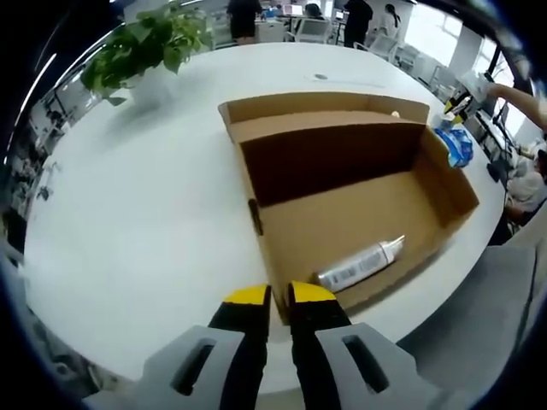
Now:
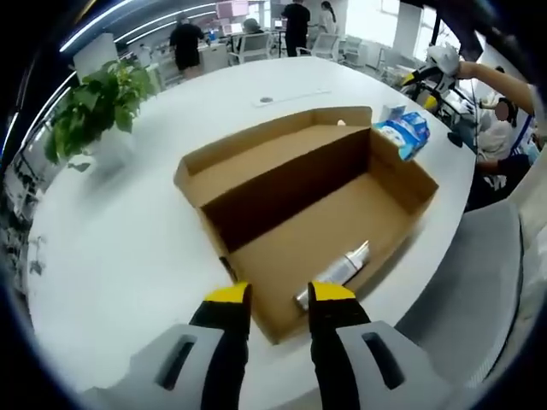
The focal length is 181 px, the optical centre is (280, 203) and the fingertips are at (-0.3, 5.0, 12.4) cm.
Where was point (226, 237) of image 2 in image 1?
[259, 188]
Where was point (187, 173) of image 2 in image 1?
[229, 117]
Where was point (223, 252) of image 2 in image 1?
[254, 195]
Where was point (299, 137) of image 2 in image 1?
[352, 114]
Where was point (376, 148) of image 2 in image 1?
[427, 146]
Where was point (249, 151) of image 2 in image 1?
[298, 114]
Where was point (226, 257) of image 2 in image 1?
[256, 204]
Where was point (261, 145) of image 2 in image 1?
[312, 112]
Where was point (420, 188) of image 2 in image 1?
[462, 200]
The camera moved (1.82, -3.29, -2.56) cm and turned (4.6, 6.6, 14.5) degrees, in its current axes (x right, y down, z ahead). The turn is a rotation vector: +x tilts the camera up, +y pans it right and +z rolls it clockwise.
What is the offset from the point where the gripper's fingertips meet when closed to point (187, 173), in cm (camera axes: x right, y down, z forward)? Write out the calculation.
Same point in image 1: (229, 117)
Lens distortion: too large to triangulate
Estimated depth ≈ 27.2 cm
Right of the camera ≈ -15.5 cm
Down from the camera ≈ -5.0 cm
From the fingertips = (right, down, depth) - fingertips = (-15.5, -5.0, 27.2) - (-0.3, 5.0, 12.4) = (-15.2, -10.0, 14.8) cm
Between the fingers? no
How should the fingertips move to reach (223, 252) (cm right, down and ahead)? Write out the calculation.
Same point in image 1: (254, 195)
Lens distortion: too large to triangulate
Estimated depth ≈ 16.1 cm
Right of the camera ≈ -5.4 cm
Down from the camera ≈ 4.6 cm
From the fingertips = (right, down, depth) - fingertips = (-5.4, 4.6, 16.1) - (-0.3, 5.0, 12.4) = (-5.1, -0.4, 3.7) cm
Between the fingers? no
